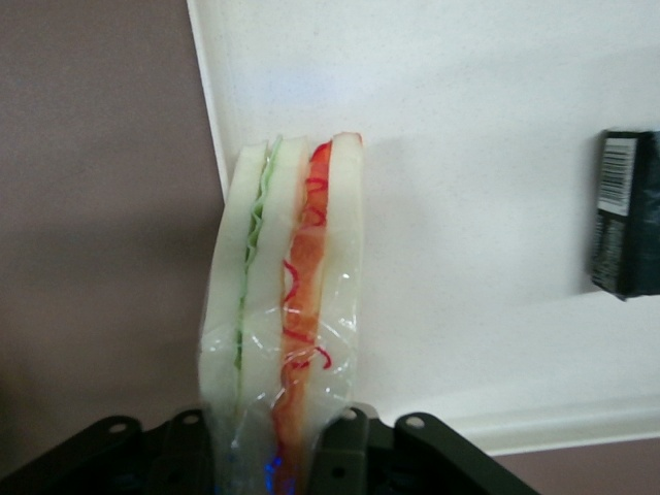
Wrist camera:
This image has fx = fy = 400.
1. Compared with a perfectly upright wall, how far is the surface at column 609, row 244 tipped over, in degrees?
0
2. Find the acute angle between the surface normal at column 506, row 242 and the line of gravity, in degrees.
0
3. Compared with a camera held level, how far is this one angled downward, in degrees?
74
